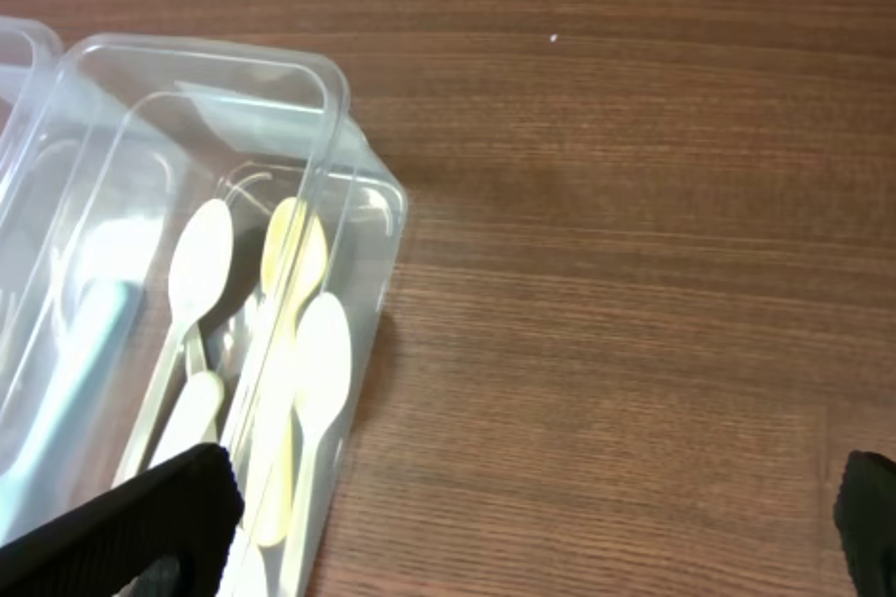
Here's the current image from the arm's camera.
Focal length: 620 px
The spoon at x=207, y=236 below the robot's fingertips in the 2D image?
no
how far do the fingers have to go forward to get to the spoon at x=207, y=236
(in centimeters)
20.7 centimeters
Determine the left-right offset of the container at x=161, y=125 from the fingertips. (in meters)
left 0.180 meters
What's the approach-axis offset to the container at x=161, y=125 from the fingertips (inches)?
8.6 inches
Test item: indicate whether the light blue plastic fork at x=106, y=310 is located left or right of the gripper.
left
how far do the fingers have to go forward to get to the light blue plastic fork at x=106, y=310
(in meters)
0.201 meters
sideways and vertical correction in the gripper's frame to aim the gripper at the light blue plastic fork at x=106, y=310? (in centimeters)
left 22.2 centimeters, then down 8.9 centimeters
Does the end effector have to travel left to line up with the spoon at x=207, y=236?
yes
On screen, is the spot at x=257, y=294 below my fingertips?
no
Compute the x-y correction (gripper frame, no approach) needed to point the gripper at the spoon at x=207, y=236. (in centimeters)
left 16.3 centimeters, then down 4.9 centimeters
